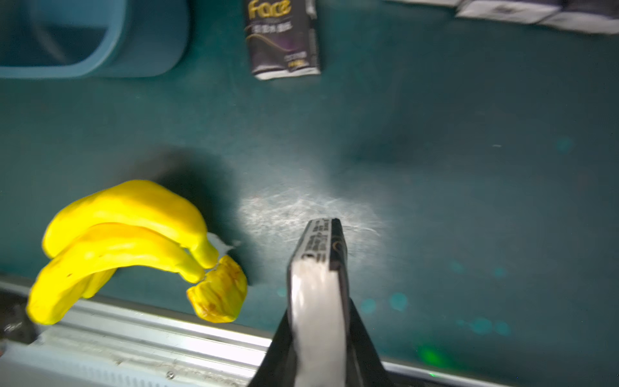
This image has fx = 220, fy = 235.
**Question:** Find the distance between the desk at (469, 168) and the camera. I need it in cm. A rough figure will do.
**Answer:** 17 centimeters

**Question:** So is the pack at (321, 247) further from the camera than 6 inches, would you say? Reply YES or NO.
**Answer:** NO

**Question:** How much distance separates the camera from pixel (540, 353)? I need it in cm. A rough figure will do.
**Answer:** 20 centimeters

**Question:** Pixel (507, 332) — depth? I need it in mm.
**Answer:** 197 millimeters

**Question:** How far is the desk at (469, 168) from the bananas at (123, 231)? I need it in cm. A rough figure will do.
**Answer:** 26 centimeters

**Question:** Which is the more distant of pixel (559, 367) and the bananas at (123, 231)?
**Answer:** pixel (559, 367)

